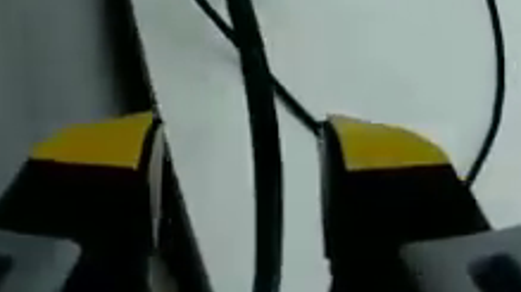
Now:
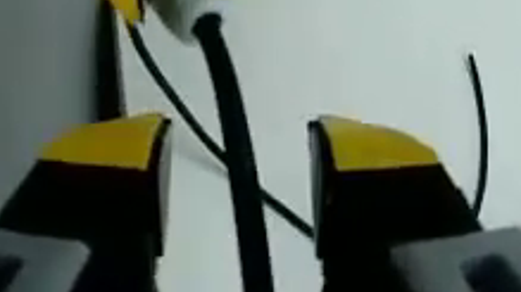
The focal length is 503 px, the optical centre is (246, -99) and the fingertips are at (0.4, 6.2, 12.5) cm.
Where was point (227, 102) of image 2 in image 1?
out of view
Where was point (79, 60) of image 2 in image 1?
out of view
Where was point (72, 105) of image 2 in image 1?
[85, 35]
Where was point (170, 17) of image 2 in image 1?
out of view
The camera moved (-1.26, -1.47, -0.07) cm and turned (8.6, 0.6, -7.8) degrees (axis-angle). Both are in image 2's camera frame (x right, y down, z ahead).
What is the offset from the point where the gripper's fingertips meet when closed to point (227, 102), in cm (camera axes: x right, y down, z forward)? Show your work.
Same point in image 1: out of view, so can't triangulate
Estimated depth ≈ 11.5 cm
Right of the camera ≈ -0.5 cm
Down from the camera ≈ 4.9 cm
Offset = (right, down, depth) - fingertips = (-0.5, 4.9, 11.5) - (0.4, 6.2, 12.5) = (-0.9, -1.3, -1.0) cm
Between the fingers? maybe
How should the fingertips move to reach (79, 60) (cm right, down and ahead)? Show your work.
Same point in image 1: out of view, so can't triangulate
Estimated depth ≈ 32.3 cm
Right of the camera ≈ -11.6 cm
Down from the camera ≈ 11.0 cm
Offset = (right, down, depth) - fingertips = (-11.6, 11.0, 32.3) - (0.4, 6.2, 12.5) = (-12.0, 4.8, 19.8) cm
Between the fingers? no
